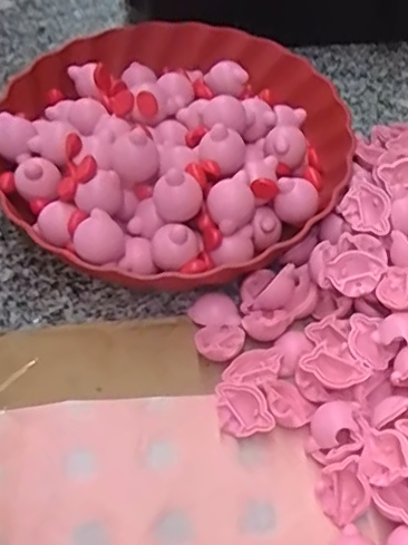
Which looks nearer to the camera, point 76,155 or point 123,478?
point 123,478

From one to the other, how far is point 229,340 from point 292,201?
10.1 centimetres

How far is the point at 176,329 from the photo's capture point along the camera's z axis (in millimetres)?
393

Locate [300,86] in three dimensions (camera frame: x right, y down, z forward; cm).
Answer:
(7.2, -13.7, 48.2)

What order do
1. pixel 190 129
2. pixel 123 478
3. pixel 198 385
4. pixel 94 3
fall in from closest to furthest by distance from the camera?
pixel 123 478 < pixel 198 385 < pixel 190 129 < pixel 94 3

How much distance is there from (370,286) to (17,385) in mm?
209

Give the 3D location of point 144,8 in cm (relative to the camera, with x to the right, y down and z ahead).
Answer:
(-4.7, -20.9, 53.3)

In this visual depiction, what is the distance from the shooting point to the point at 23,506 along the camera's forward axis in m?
0.322

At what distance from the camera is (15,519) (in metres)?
0.318

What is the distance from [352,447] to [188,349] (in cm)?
11.6

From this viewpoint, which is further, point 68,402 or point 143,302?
point 143,302

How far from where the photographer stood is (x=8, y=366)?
1.231ft

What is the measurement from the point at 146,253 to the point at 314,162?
0.145 metres

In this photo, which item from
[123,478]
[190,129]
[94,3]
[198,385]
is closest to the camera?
[123,478]

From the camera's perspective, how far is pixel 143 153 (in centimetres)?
38.2

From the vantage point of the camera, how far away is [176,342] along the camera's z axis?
0.387 meters

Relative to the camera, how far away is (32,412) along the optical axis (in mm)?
353

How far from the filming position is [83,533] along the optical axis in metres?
0.316

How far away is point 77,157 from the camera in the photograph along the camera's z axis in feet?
1.297

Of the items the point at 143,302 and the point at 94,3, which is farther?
the point at 94,3

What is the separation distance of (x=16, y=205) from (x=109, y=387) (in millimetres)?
128

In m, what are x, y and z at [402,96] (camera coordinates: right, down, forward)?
(0.165, -0.145, 0.535)

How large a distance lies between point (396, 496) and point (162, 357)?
0.153m
